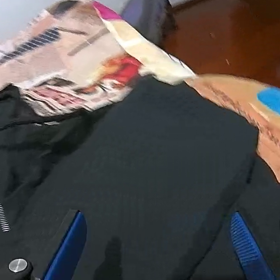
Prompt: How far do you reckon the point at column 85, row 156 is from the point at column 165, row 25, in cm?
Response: About 137.5 centimeters.

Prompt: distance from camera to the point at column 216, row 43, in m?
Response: About 1.414 meters.

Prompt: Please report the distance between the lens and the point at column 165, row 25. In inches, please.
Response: About 55.8 inches.

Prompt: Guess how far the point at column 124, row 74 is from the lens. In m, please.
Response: About 0.512 meters.

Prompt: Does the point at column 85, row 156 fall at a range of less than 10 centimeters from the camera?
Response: No.

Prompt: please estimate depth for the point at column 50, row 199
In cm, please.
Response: About 24.7 centimeters.

